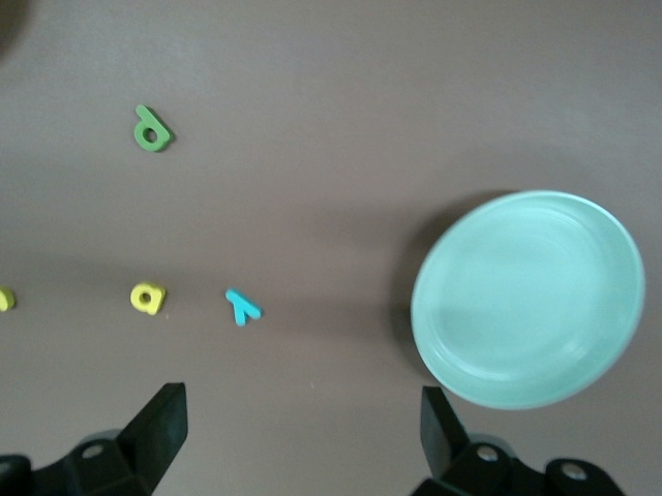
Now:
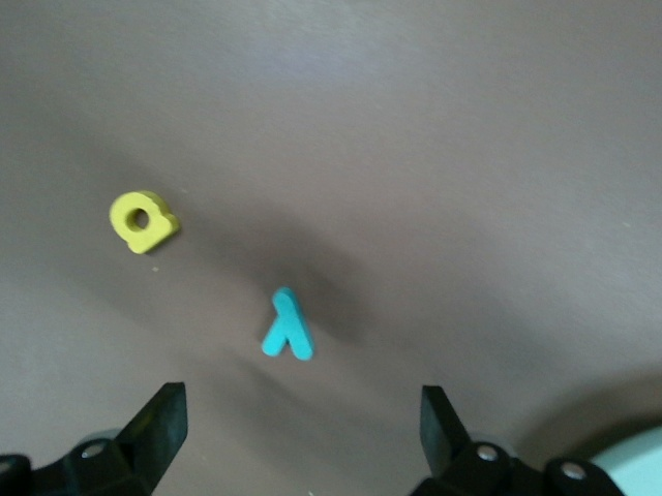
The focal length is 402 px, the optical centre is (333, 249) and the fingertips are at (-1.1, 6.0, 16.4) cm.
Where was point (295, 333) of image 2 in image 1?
[246, 307]
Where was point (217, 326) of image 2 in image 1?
[211, 326]
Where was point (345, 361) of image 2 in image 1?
[279, 306]
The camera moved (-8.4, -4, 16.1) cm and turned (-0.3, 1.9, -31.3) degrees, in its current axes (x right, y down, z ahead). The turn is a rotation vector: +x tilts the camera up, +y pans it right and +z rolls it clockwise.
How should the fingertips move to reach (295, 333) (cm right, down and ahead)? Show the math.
Match in image 1: (246, 307)
Lens distortion: small
With the camera's turn undone = (246, 307) rotated by (0.3, -1.9, 31.3) degrees = (215, 248)
Shift in y = 248 − 333 = -85 px
Pixels from centre = 248 − 249 = -1 px
Depth = (focal length × move down − pixels from centre × move ahead) ÷ shift = (402 × (-4) − (-1) × 16.1) ÷ (-85) = (-1608 − (-16.1)) ÷ (-85) = -1591.9 ÷ (-85) = 18.7 cm
Right of the camera = (x − centre x) × depth ÷ focal length = (295 − 333) × 18.7 ÷ 402 = -1.8 cm
Down from the camera = (y − centre y) × depth ÷ focal length = (333 − 249) × 18.7 ÷ 402 = 3.9 cm
From the fingertips = (right, down, depth) − fingertips = (-1.8, 3.9, 18.7) − (-1.1, 6.0, 16.4) = (-0.7, -2.1, 2.3) cm
Between the fingers? no
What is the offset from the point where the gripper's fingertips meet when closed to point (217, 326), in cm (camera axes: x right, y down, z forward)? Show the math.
Match in image 1: (211, 326)
Lens distortion: small
With the camera's turn undone = (211, 326) rotated by (0.3, -1.9, 31.3) degrees = (175, 246)
Shift in y = 246 − 326 = -80 px
Pixels from centre = 246 − 249 = -3 px
Depth = (focal length × move down − pixels from centre × move ahead) ÷ shift = (402 × (-4) − (-3) × 16.1) ÷ (-80) = (-1608 − (-48.3)) ÷ (-80) = -1559.7 ÷ (-80) = 19.5 cm
Right of the camera = (x − centre x) × depth ÷ focal length = (217 − 333) × 19.5 ÷ 402 = -5.6 cm
Down from the camera = (y − centre y) × depth ÷ focal length = (326 − 249) × 19.5 ÷ 402 = 3.7 cm
From the fingertips = (right, down, depth) − fingertips = (-5.6, 3.7, 19.5) − (-1.1, 6.0, 16.4) = (-4.5, -2.3, 3.1) cm
Between the fingers? no
